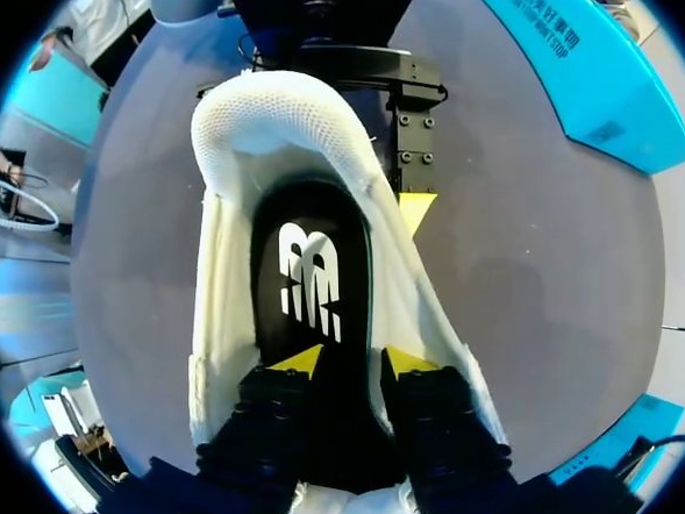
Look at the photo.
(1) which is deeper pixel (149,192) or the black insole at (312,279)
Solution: The farther one is pixel (149,192).
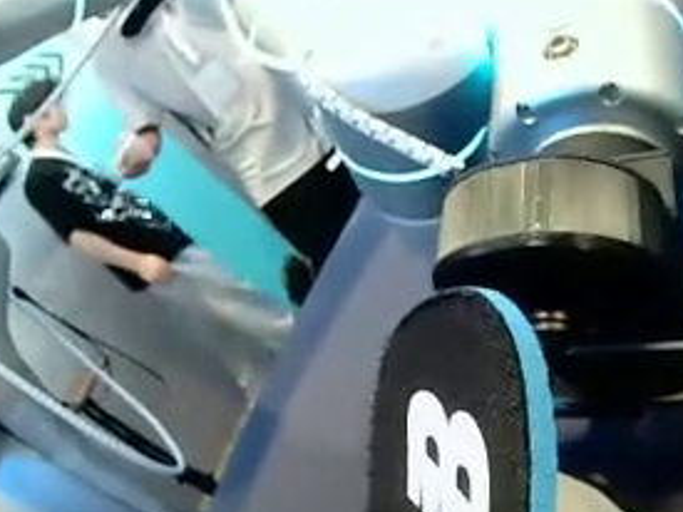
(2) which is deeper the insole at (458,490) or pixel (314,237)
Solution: The farther one is pixel (314,237).
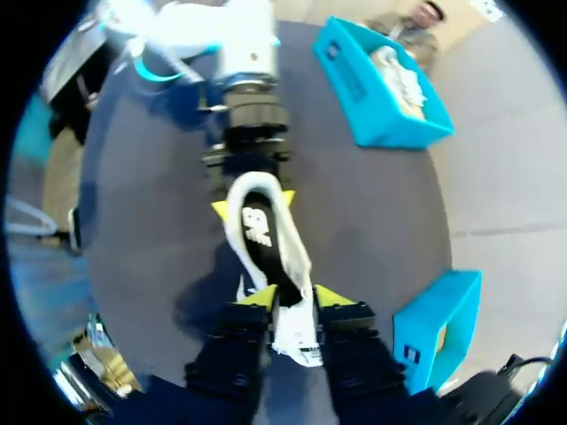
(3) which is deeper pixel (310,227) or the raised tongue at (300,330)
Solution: The farther one is pixel (310,227).
